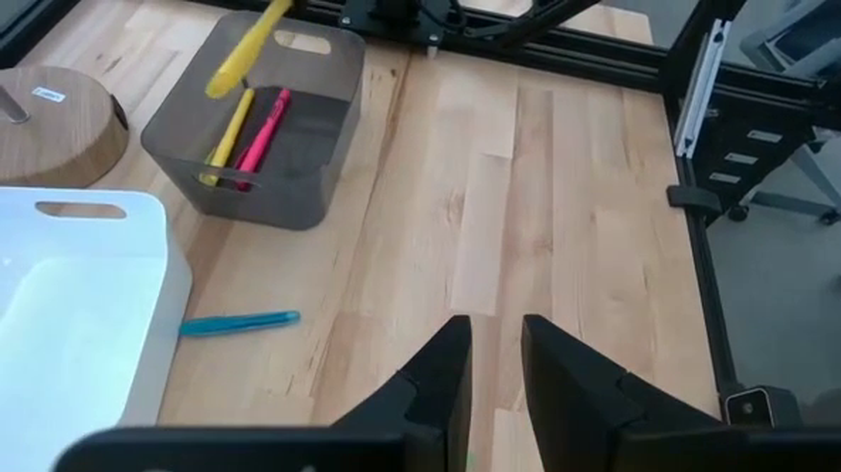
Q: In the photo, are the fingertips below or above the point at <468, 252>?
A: below
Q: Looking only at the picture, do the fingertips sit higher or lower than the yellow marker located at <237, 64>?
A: lower
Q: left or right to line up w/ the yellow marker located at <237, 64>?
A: left
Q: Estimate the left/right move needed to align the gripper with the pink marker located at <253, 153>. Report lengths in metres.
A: left by 0.21 metres
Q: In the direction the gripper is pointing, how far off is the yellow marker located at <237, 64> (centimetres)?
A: 24 centimetres
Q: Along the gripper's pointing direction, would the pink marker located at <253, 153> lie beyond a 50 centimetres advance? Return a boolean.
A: false
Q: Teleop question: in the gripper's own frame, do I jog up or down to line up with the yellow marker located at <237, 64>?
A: up
